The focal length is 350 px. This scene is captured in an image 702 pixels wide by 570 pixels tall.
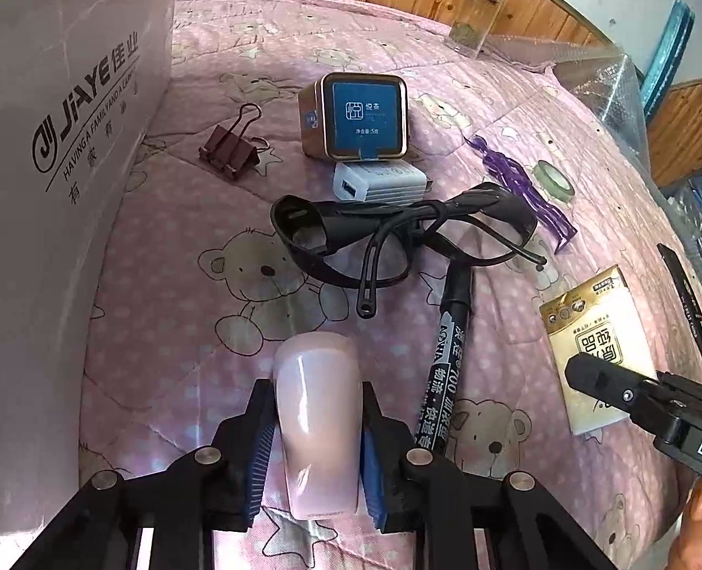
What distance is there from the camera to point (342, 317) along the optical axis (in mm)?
148

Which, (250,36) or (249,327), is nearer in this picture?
(249,327)

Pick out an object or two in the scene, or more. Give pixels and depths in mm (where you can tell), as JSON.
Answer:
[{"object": "binder clip", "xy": [232, 143], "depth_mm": 175}, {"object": "cardboard box", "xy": [4, 202]}, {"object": "small square tin", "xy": [358, 115], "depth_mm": 161}, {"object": "smooth pink case", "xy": [315, 426], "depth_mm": 84}, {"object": "white charger", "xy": [380, 183], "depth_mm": 170}, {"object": "dark glasses", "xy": [397, 235]}]

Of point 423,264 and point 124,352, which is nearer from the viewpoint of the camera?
point 124,352

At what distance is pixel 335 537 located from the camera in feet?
0.324

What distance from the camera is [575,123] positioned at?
1.656 feet

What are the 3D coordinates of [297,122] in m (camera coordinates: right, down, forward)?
(-0.035, -0.114, 0.220)

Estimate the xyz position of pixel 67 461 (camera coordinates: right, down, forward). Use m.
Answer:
(-0.094, 0.059, 0.075)

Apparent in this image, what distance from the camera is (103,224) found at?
123mm

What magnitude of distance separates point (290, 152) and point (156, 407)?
160mm

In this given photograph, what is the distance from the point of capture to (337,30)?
384 millimetres

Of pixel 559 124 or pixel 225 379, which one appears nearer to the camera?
pixel 225 379

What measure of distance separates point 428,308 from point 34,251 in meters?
0.161

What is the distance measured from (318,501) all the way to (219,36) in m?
0.427

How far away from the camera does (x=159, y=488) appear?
6.3 cm

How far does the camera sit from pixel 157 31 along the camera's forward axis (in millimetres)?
144

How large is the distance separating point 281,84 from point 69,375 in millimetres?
258

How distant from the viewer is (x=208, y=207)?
0.160 meters
